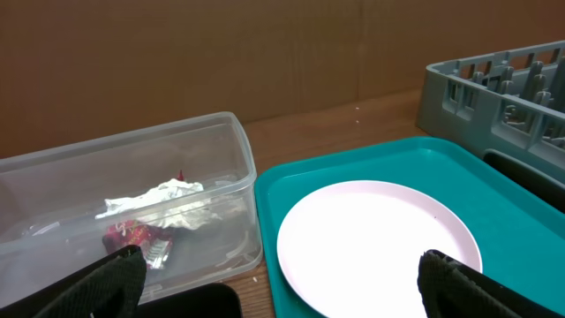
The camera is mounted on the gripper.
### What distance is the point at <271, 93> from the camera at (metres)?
0.592 metres

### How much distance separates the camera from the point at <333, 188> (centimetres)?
34.8 centimetres

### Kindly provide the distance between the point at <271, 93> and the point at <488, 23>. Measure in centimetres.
51.3 centimetres

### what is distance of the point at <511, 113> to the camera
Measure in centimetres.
35.4 centimetres

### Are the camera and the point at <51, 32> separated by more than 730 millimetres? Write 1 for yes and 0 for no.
0

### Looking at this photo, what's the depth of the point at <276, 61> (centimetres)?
56.4 centimetres

